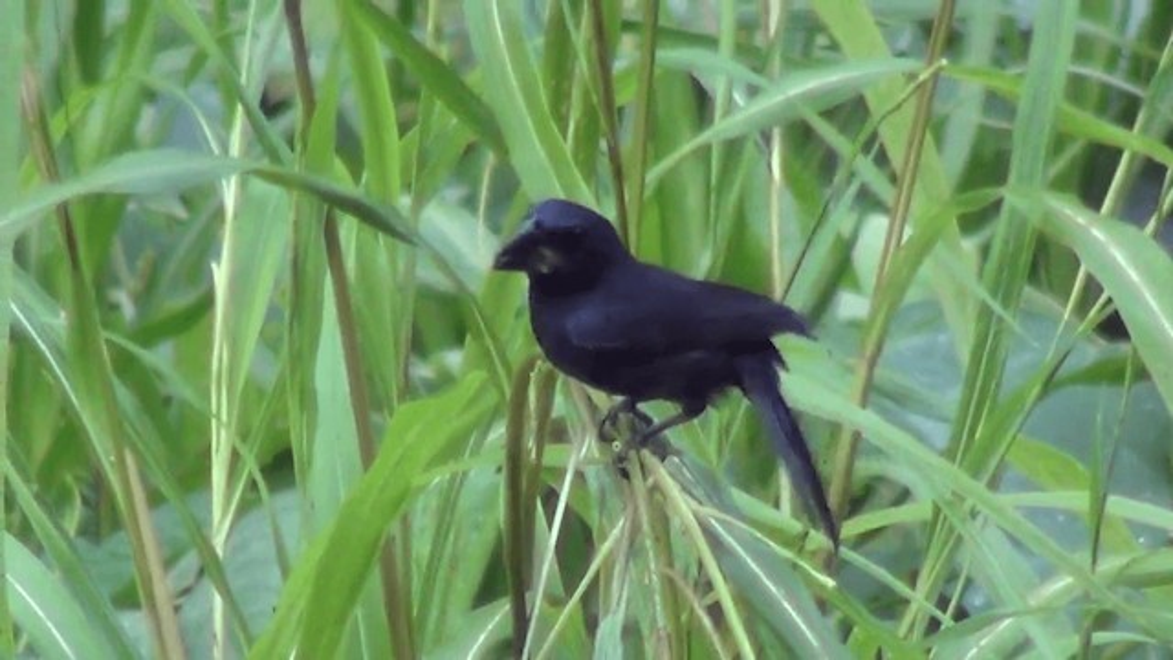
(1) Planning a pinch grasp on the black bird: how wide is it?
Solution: 4.8cm
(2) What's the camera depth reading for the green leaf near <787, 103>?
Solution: 98.1cm
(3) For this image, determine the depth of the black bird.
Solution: 101.9cm
